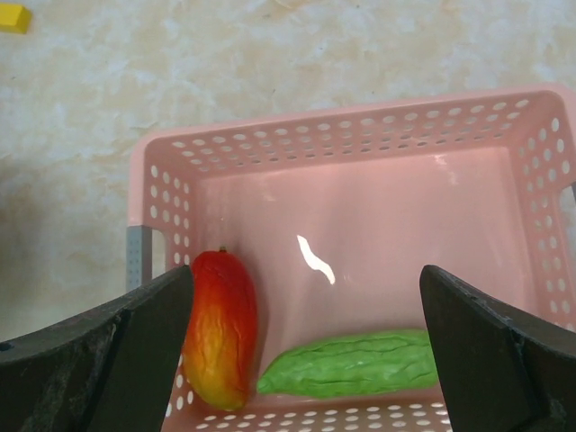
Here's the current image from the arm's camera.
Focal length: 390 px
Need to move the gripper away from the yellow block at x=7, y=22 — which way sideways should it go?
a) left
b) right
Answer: b
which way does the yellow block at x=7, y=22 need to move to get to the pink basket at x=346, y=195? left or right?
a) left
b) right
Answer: b
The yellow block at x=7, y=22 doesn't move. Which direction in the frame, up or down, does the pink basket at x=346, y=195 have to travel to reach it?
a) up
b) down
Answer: a
